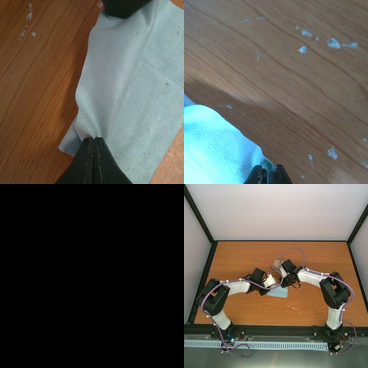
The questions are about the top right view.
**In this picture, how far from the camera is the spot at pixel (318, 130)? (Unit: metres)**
about 0.117 m

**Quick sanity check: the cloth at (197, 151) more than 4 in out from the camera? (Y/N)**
Y

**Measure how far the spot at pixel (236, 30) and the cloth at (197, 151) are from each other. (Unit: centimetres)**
about 8.0 cm

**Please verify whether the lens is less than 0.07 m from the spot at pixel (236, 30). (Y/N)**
N

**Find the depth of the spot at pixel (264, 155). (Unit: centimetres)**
about 12.5 cm

